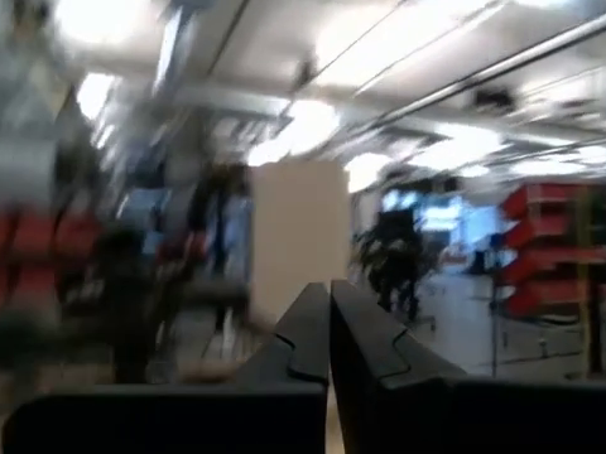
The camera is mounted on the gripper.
Operator: how much behind point (80, 128) is point (559, 78)
In cm, please. Number only.
Robot: 76
Operator: What distance is there between point (566, 95) and point (190, 75) in cm? Number only.
Robot: 401
Operator: Which lies at the greater depth: point (340, 305) or point (190, 75)?
Robot: point (190, 75)
Operator: the depth at point (422, 308) in cm? Number only.
Robot: 488
Operator: What is the depth value of point (566, 95) in cm? Number only.
Robot: 453
Operator: Estimate the distance that separates point (340, 305) and point (80, 128). In cm, please. Number only.
Robot: 414
Operator: What's the camera's distance to point (38, 100) in cm? Number only.
Robot: 334
